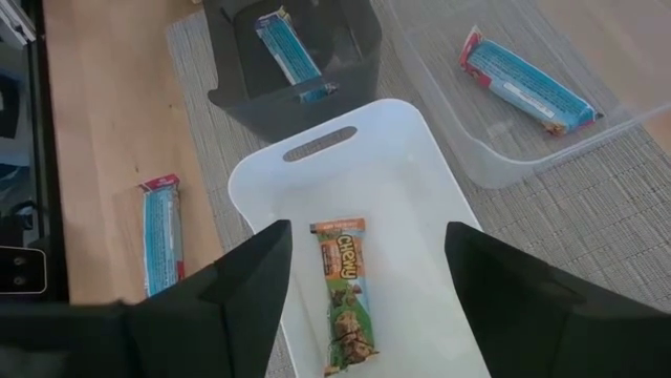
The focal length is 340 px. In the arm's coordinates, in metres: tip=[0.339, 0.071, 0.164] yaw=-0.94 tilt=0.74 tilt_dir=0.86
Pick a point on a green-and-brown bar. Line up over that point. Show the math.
Green-and-brown bar: at (344, 294)
Where the gripper would land: (393, 287)
Offset right in the picture ~ -0.035 m
Offset up in the picture ~ -0.005 m
Picture right, in the arm's axes = (cos(yaw), sin(yaw)) = (cos(-0.94), sin(-0.94)) = (0.590, -0.808)
Picture up, in the arm's axes = (-sin(yaw), cos(yaw)) = (0.808, 0.590)
Move = offset right * picture right + offset up * picture up = -0.035 * (0.590, -0.808) + (-0.005) * (0.808, 0.590) = (-0.025, 0.025) m
Target = tip + move = (0.339, 0.071) + (-0.025, 0.025) = (0.314, 0.096) m
Length of the move = sqrt((-0.025)**2 + 0.025**2) = 0.035 m
Lined up to begin with (within 0.02 m)? 0.035 >= 0.02, so no
